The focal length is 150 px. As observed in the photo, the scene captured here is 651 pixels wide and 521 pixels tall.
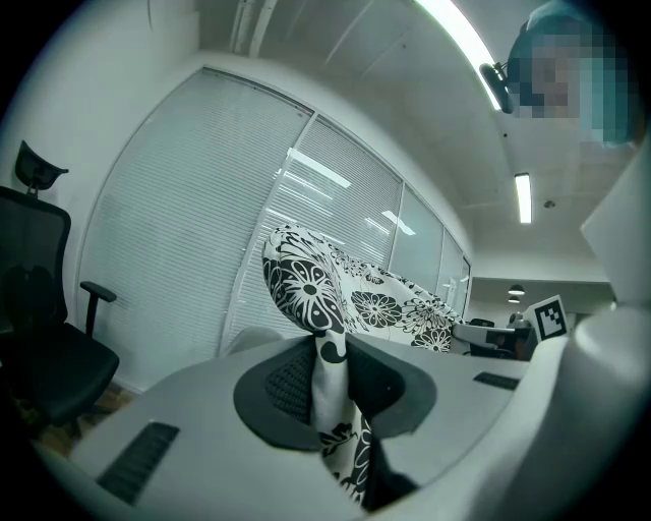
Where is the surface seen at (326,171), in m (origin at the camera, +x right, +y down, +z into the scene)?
(-0.002, -0.292, 0.463)

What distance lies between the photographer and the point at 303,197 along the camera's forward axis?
0.45m

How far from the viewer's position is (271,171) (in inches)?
15.18

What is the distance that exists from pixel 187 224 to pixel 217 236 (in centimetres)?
9.2

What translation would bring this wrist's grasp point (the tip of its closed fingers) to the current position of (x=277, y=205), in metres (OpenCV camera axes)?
(-0.152, -0.215, 0.311)

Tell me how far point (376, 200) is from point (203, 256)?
602 mm

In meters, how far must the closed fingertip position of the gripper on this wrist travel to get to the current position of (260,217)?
0.39

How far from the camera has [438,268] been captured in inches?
31.74

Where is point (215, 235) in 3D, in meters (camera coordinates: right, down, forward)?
(-0.296, -0.066, 0.353)

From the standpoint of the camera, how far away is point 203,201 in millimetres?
332

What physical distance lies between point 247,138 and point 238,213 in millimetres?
210

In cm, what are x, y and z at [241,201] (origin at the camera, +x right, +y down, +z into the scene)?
(-23.4, -16.1, 37.6)

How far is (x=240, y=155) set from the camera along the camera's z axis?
1.104 ft

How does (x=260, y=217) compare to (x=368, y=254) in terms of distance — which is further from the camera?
(x=368, y=254)

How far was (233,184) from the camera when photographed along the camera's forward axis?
358 millimetres

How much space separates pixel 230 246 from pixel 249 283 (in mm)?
112

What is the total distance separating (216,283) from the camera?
0.37m

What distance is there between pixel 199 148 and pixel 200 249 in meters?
0.28

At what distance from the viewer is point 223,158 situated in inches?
12.70

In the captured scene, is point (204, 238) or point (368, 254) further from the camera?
point (368, 254)

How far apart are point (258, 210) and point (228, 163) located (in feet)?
0.52

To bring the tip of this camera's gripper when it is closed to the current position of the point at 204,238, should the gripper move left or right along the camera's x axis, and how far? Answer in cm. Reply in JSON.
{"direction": "left", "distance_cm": 33.0}

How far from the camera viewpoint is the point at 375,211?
0.56 metres
